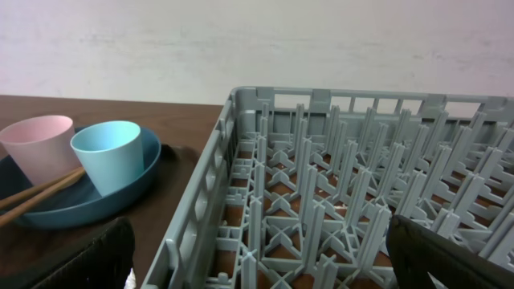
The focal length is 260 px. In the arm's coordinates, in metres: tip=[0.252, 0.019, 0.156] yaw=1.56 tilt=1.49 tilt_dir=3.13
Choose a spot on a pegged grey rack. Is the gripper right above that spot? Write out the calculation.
Pegged grey rack: at (337, 185)
Spot straight below the gripper: below the picture
Offset right in the picture ≈ 0.107 m
Offset up in the picture ≈ 0.208 m
Picture right, in the arm's axes = (cos(yaw), sin(yaw)) = (cos(1.56), sin(1.56)) = (0.011, 1.000)
Picture up, in the arm's axes = (-sin(yaw), cos(yaw)) = (-1.000, 0.011)
Move = offset right · picture right + offset up · picture up = 0.107 · (0.011, 1.000) + 0.208 · (-1.000, 0.011) = (-0.207, 0.109) m
New position = tip + move = (0.252, 0.019) + (-0.207, 0.109) = (0.045, 0.128) m
Distance to move = √((-0.207)² + 0.109²) = 0.234 m
Lined up (within 0.02 m)? 0.234 ≥ 0.02, so no
